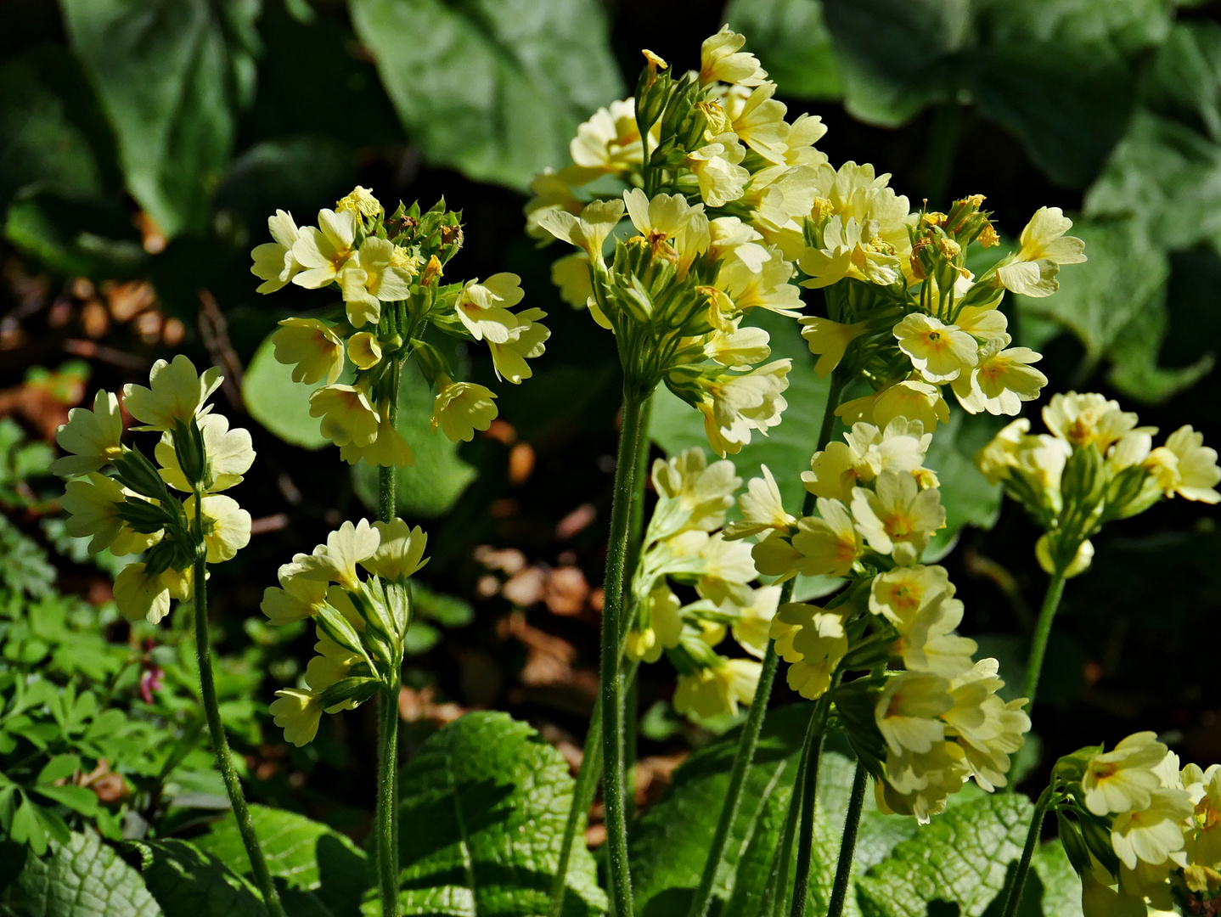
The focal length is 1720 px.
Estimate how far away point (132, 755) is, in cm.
46.1
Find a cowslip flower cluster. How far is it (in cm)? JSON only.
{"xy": [688, 232], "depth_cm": 34.8}
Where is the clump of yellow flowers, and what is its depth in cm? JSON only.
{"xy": [884, 619], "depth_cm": 33.5}
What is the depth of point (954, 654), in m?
0.32
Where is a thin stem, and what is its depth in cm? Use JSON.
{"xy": [1042, 636], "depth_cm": 44.8}
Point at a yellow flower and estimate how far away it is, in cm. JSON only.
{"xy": [103, 515], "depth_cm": 36.3}
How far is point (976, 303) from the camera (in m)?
0.36
